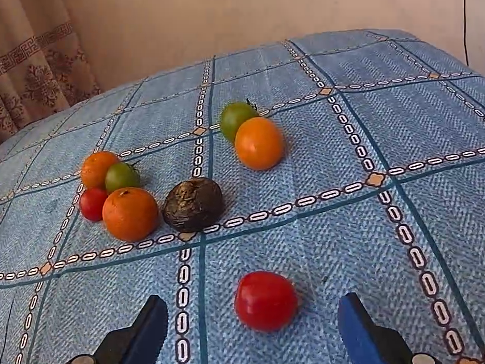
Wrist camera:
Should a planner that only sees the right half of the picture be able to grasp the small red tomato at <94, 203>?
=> No
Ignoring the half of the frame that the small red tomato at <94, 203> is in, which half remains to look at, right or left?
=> Right
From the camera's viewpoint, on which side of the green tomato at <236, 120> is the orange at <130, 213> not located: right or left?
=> Right
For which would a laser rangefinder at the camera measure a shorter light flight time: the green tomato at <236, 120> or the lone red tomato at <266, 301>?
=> The lone red tomato
